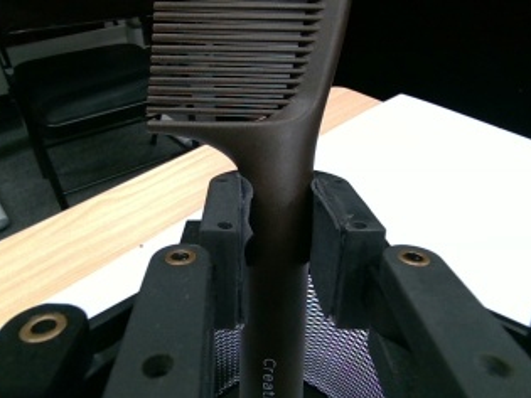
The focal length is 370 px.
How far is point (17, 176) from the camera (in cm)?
134.2
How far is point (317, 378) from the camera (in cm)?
18.9
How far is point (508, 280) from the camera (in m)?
0.258
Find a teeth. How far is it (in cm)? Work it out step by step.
Location: (231, 46)
Edges: (152, 59), (307, 59)
Span in pixels = 307 - 152 = 155 px
Real span ≈ 4.2 cm
Depth = focal length · real span / span in pixels = 370 · 4.2 / 155 = 10.0 cm
